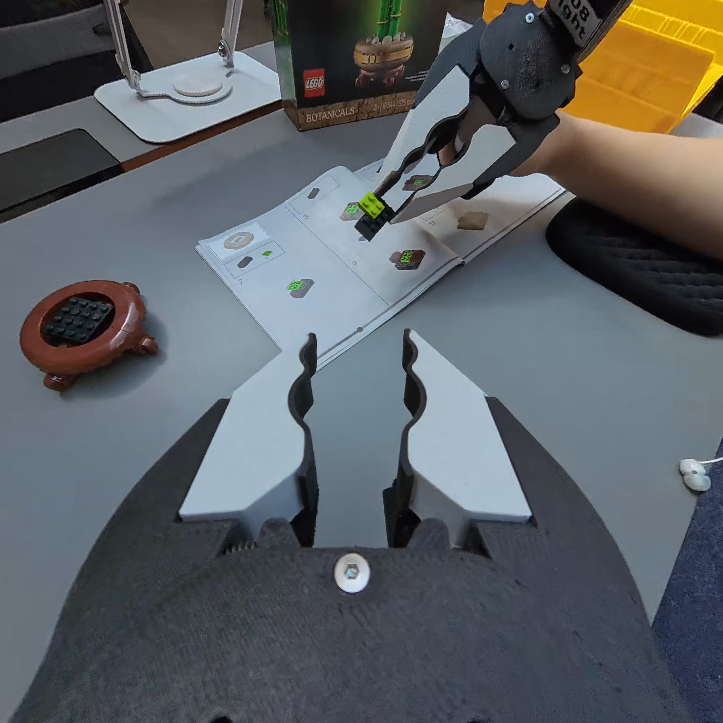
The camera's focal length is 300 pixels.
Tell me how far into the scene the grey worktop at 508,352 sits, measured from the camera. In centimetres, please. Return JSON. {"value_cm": 25.5}
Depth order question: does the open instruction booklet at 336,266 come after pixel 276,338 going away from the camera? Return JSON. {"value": true}
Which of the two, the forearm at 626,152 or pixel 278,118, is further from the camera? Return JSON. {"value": "pixel 278,118"}
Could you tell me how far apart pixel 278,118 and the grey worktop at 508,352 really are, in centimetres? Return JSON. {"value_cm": 41.4}
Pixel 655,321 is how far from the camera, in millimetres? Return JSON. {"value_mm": 278}
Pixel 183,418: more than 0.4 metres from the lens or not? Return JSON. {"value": false}
